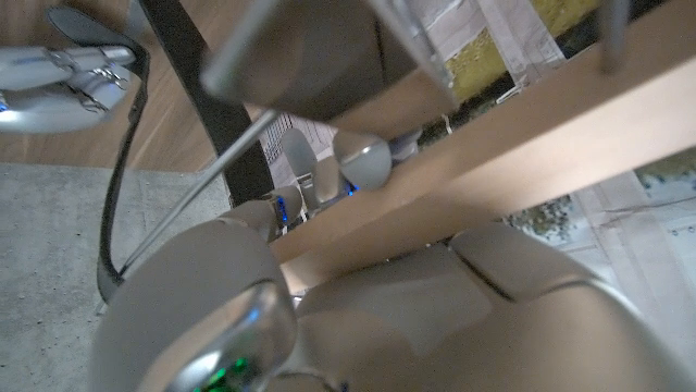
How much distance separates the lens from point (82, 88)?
0.31 m

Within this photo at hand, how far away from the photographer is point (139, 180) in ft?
2.20

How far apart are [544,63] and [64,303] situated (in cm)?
89.2

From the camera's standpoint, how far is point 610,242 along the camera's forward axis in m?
0.21

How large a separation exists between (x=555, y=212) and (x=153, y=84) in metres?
0.60

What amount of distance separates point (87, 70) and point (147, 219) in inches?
18.13

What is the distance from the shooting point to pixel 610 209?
21.4 centimetres

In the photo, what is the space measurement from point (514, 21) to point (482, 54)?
4.1cm

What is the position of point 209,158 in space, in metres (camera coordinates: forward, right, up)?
(0.733, -0.404, 0.121)

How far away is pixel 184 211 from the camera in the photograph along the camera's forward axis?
0.73 meters

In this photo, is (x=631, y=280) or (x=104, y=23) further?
(x=104, y=23)

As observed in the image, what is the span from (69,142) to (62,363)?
406 mm

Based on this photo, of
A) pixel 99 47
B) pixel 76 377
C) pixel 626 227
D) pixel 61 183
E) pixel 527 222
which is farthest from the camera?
pixel 61 183

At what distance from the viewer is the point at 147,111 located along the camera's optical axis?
18.82 inches

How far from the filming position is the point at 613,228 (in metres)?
0.21

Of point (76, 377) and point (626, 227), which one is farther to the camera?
point (76, 377)

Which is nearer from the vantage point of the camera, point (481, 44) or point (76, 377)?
point (481, 44)

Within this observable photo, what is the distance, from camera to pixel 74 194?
1.855ft

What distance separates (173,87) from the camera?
44.1 centimetres

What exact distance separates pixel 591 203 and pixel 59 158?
2.995 feet

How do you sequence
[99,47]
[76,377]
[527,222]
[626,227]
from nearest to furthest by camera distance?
[626,227], [527,222], [99,47], [76,377]

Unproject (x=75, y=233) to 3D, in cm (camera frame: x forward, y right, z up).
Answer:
(54.8, -60.5, -6.6)

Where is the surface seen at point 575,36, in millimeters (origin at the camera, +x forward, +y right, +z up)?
(236, 227, 148)
